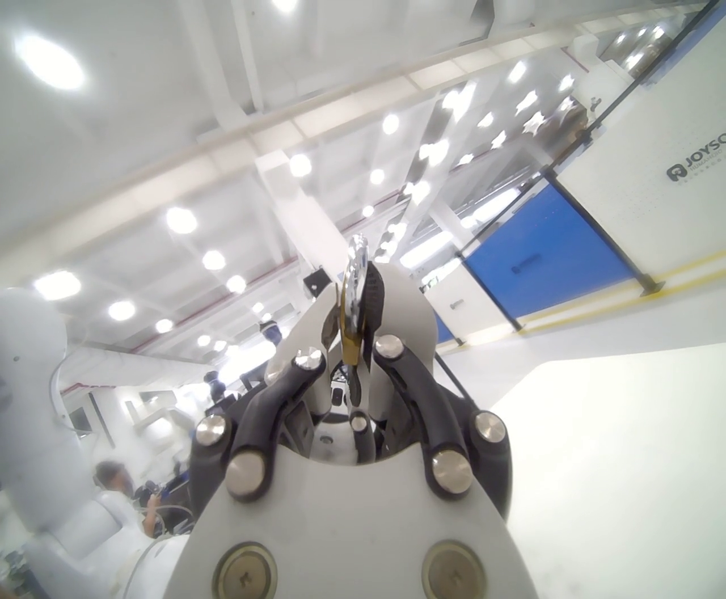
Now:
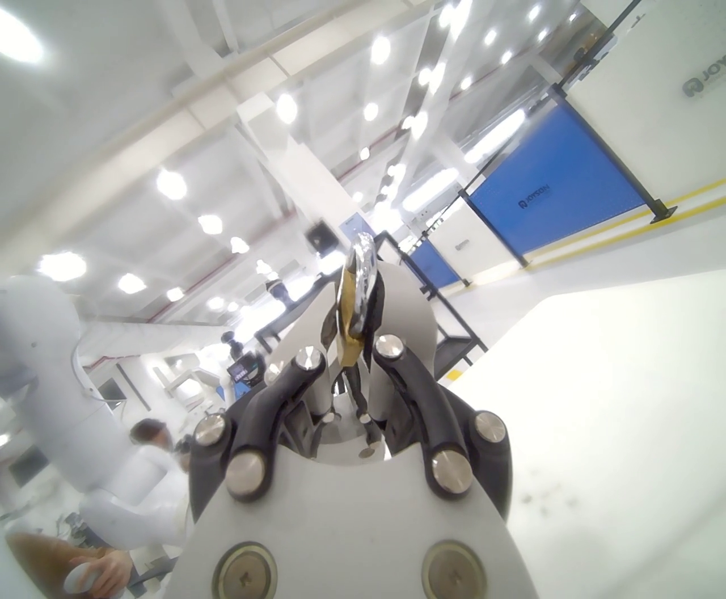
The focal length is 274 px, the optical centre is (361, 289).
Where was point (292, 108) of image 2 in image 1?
[306, 166]
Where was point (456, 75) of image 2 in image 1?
[456, 151]
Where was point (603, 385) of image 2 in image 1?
[603, 457]
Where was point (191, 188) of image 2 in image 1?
[200, 225]
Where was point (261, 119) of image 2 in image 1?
[275, 172]
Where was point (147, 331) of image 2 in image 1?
[127, 361]
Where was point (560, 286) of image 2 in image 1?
[554, 352]
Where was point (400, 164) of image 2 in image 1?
[401, 223]
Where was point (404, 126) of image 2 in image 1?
[405, 191]
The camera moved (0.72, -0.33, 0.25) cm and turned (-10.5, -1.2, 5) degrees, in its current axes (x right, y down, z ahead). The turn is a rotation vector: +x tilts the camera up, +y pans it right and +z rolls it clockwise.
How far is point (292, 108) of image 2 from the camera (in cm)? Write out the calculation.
In image 1: (306, 166)
Lens distortion: small
Without the rotation = (306, 166) rotated by (10.5, 1.2, -5) degrees = (293, 106)
Disparity in y = 106 - 108 = -2 px, too small to triangulate
Estimated depth ≈ 292.1 cm
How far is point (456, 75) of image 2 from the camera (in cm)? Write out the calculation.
In image 1: (456, 151)
Lens distortion: too large to triangulate
Estimated depth ≈ 376.8 cm
